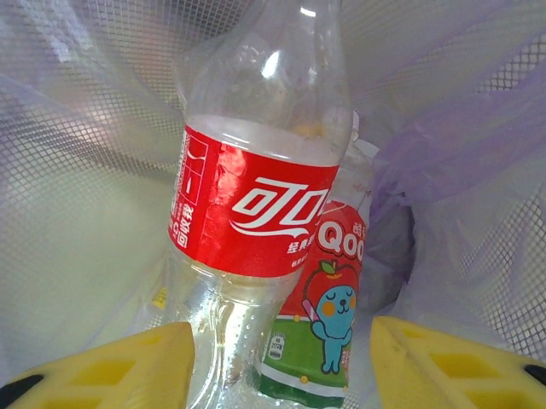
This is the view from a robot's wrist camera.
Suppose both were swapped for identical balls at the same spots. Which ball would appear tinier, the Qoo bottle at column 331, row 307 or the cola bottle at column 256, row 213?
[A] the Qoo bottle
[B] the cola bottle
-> A
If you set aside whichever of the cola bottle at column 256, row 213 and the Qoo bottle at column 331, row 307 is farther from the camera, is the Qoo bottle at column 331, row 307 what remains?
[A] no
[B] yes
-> A
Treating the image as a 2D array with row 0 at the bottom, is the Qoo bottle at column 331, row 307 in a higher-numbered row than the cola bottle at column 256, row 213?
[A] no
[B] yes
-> A
